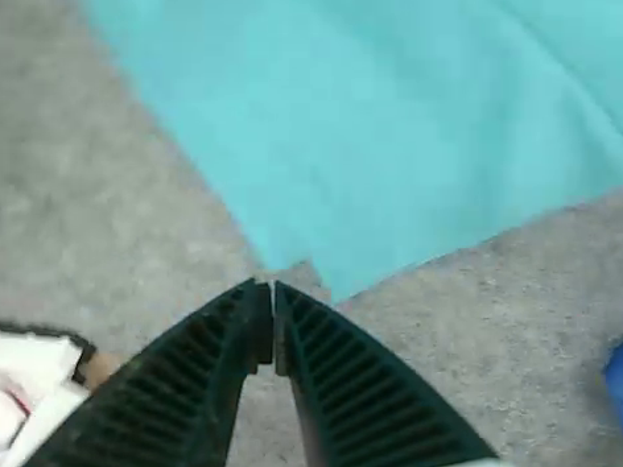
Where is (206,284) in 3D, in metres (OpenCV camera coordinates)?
(-0.038, 0.018, 0.217)

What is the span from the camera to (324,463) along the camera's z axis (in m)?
0.087

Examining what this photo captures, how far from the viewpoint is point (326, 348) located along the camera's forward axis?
0.110 metres

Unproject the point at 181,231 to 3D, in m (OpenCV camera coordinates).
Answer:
(-0.044, -0.001, 0.204)

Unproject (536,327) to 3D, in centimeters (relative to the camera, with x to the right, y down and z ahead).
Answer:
(7.7, 3.2, 20.8)

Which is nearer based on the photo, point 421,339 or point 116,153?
point 116,153

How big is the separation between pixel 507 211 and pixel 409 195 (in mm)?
30

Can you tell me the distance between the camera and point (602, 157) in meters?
0.169

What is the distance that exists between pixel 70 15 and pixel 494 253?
0.474 feet

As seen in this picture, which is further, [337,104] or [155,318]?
[155,318]

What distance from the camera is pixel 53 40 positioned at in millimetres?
169

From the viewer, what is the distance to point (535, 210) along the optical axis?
181 mm

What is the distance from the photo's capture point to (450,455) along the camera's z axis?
0.284 ft

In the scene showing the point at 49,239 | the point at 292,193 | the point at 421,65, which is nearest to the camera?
the point at 421,65

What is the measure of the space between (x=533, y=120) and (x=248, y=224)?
0.304ft

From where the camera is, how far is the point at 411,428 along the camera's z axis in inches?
3.58

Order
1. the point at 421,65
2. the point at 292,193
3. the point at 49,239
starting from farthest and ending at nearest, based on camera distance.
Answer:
1. the point at 49,239
2. the point at 292,193
3. the point at 421,65

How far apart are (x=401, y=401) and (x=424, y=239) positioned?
0.102m

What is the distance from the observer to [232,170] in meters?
0.187

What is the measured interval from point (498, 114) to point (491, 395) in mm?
116

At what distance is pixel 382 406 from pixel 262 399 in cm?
16.3

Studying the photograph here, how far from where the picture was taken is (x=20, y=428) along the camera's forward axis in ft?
0.805

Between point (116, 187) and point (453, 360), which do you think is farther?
point (453, 360)
